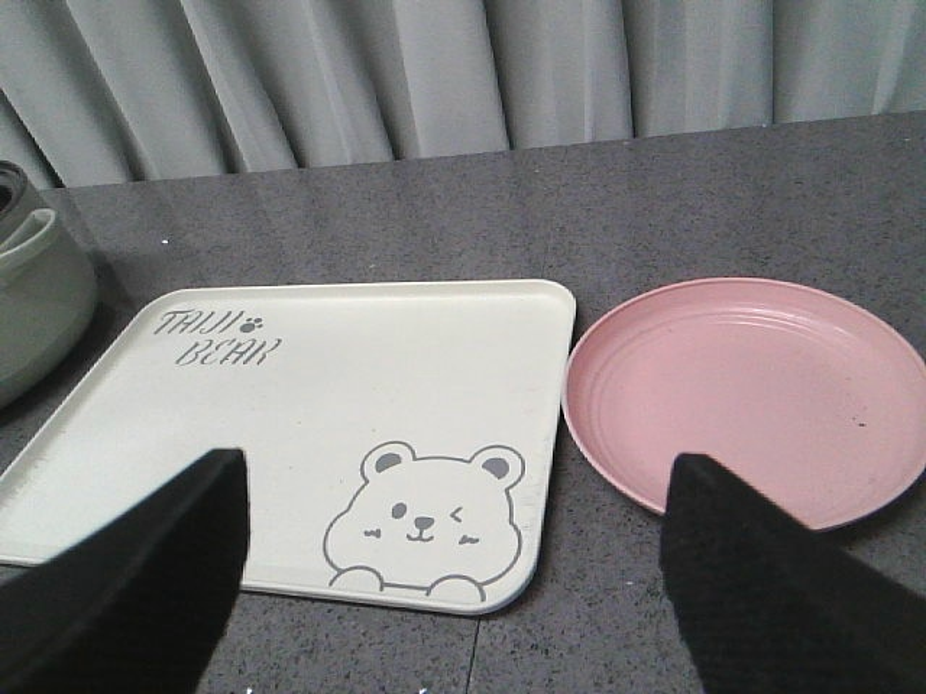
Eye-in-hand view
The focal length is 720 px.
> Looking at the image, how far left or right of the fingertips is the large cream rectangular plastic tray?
My estimate is 44 mm to the left.
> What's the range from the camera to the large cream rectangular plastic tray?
Roughly 486 mm.
